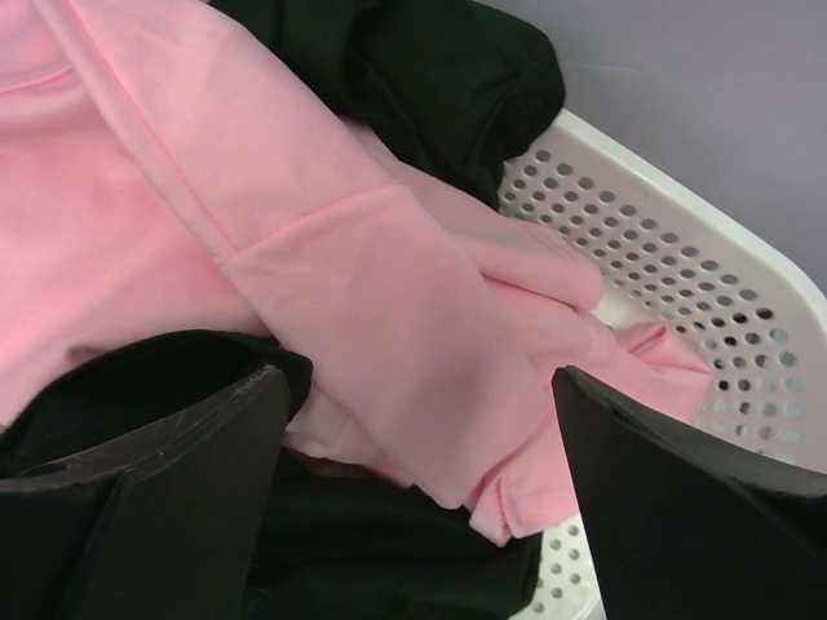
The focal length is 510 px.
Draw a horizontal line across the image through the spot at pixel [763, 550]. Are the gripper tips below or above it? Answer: above
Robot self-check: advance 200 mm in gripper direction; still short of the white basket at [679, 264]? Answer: no
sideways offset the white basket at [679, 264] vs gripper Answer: right by 0.124 m
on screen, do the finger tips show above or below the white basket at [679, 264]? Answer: below
